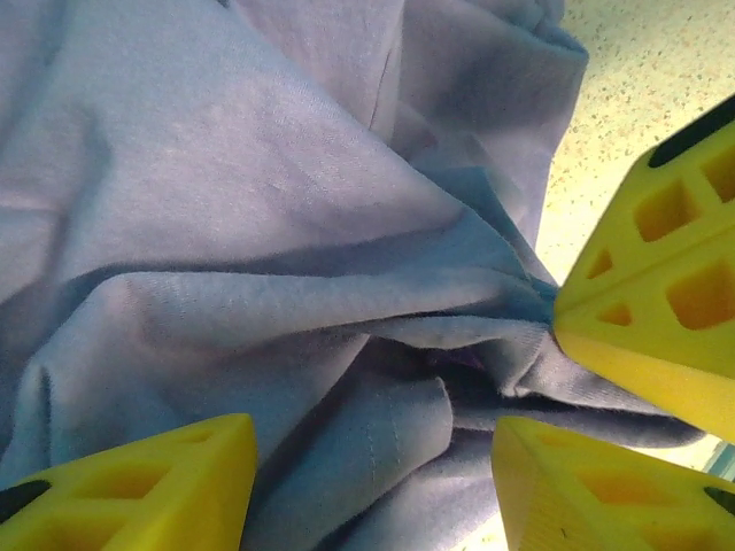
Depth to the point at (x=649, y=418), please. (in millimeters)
Around 110 millimeters
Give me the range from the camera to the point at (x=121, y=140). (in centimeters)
Around 10.3 centimeters
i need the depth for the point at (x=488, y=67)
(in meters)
Around 0.190 meters
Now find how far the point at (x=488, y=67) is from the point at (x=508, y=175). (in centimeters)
Around 4.7 centimeters
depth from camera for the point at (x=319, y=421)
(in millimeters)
Around 116 millimeters
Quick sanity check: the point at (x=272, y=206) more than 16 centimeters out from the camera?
No
